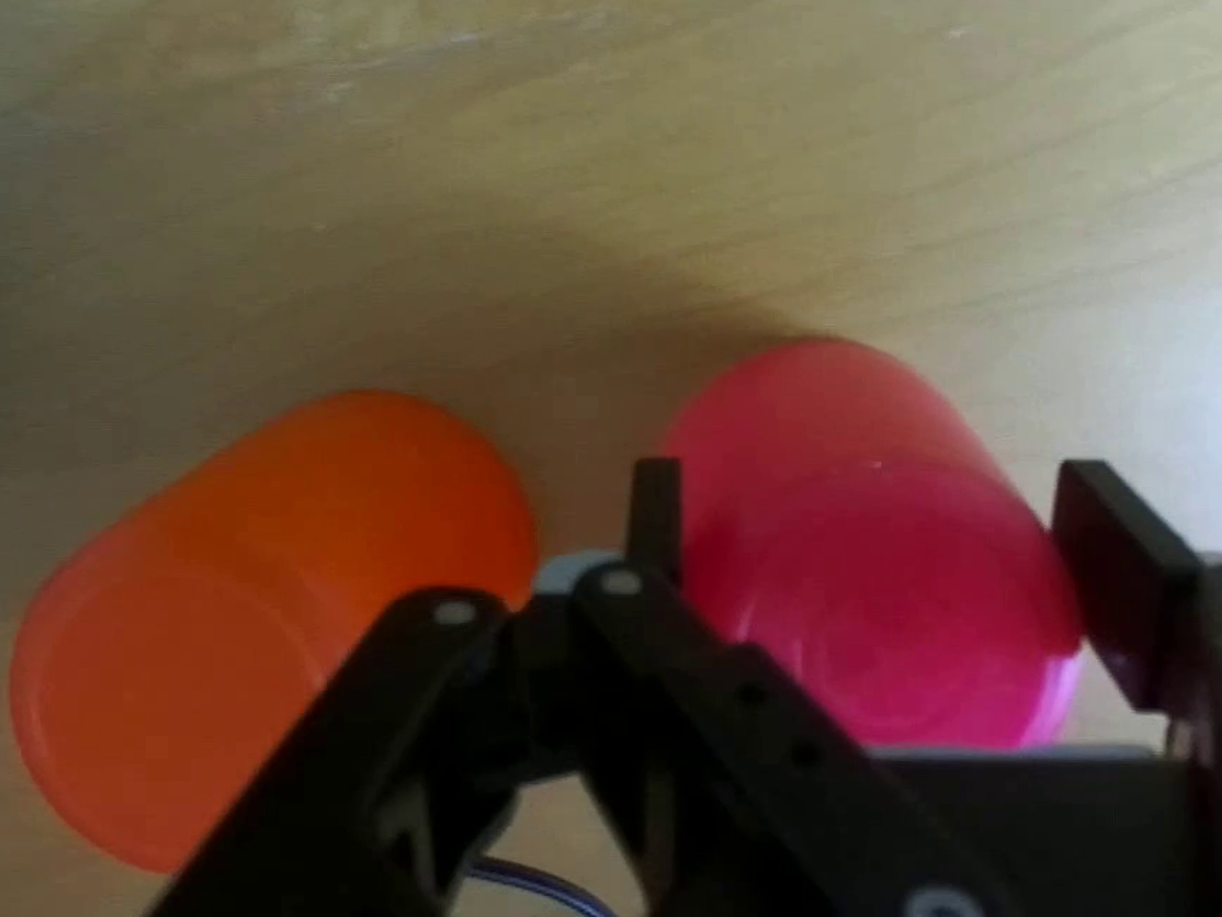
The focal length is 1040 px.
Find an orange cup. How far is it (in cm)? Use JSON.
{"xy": [197, 621], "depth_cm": 15.0}
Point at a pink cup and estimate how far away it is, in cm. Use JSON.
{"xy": [870, 554], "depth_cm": 14.6}
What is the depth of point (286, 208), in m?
0.226
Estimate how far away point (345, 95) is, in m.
0.222
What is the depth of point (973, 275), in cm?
22.2
